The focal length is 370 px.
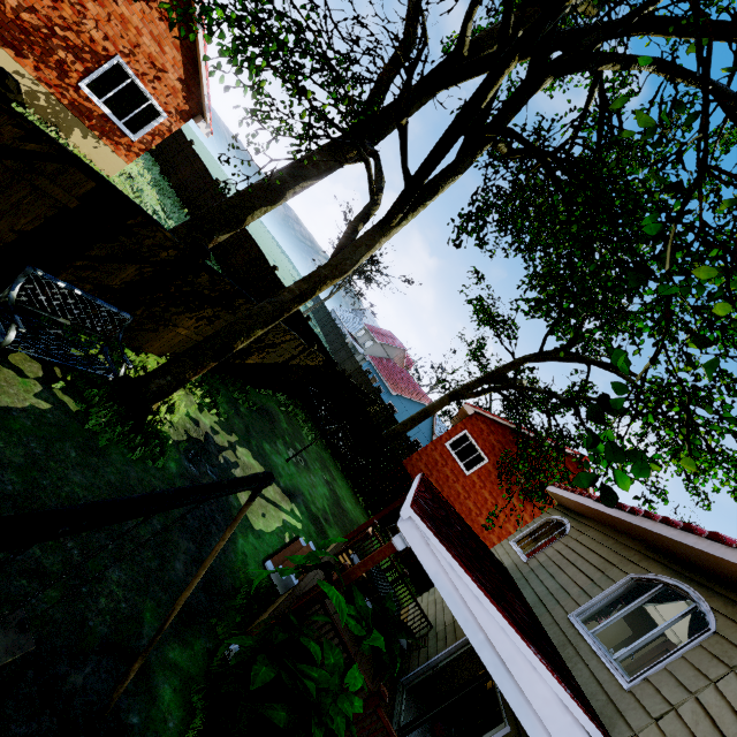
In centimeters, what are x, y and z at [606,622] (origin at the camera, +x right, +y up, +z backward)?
(372, -398, -577)

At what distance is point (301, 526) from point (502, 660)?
19.2 feet

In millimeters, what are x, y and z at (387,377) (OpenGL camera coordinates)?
(2359, -1072, -45750)

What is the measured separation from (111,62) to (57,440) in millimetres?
11394

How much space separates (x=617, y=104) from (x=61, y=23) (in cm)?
1322

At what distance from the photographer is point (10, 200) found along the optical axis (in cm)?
421

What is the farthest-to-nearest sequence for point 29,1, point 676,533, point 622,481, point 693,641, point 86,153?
point 86,153
point 29,1
point 676,533
point 693,641
point 622,481

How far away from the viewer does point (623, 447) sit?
706cm

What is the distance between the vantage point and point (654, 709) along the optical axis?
4.07m

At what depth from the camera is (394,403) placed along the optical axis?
43.2m

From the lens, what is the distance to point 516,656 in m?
4.33

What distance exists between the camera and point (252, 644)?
13.5ft

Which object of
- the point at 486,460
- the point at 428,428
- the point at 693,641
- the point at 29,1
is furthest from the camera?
the point at 428,428

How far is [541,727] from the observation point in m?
4.17

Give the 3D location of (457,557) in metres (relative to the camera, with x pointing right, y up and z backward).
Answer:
(1.13, -2.39, -4.65)

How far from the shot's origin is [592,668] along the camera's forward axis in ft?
16.7

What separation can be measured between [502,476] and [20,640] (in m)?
19.8

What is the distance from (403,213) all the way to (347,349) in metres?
39.5

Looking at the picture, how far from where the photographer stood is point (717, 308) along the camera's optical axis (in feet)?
5.69

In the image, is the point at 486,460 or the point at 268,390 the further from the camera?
the point at 486,460

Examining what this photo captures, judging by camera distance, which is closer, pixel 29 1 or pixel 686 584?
pixel 686 584

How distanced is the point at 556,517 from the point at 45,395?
12.0 m

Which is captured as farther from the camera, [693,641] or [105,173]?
[105,173]
